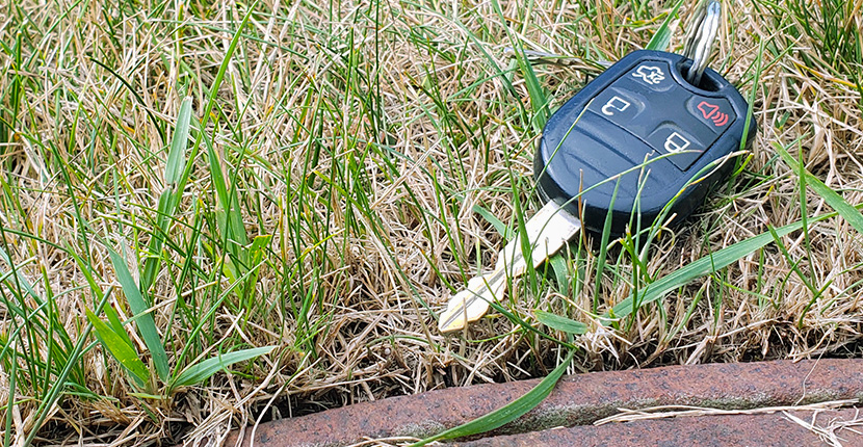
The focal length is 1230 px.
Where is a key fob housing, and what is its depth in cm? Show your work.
Location: (639, 141)
Edges: (540, 189), (739, 94)
Span in pixels = √((739 − 540)² + (189 − 94)²) = 221 px
True span ≈ 4.0 cm
Distance from the camera = focal length × true span ÷ span in pixels = 1230 × 4.0 ÷ 221 = 22.3 cm
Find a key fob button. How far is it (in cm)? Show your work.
Location: (621, 108)
Edges: (597, 96), (654, 126)
Span in pixels = √((654 − 597)² + (126 − 96)²) = 64 px
True span ≈ 1.2 cm
Distance from the camera = focal length × true span ÷ span in pixels = 1230 × 1.2 ÷ 64 = 23.1 cm
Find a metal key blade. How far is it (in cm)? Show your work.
Location: (511, 266)
Edges: (440, 330), (569, 213)
Span in pixels = √((569 − 440)² + (330 − 213)²) = 174 px
True span ≈ 3.0 cm
Distance from the camera = focal length × true span ÷ span in pixels = 1230 × 3.0 ÷ 174 = 21.2 cm
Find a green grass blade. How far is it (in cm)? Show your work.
Location: (702, 268)
Edges: (606, 316), (833, 214)
Span in pixels = √((833 − 606)² + (316 − 214)²) = 249 px
True span ≈ 4.2 cm
Distance from the camera = focal length × true span ÷ span in pixels = 1230 × 4.2 ÷ 249 = 20.7 cm
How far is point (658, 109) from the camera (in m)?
0.229
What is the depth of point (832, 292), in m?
0.211
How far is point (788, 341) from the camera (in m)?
0.212
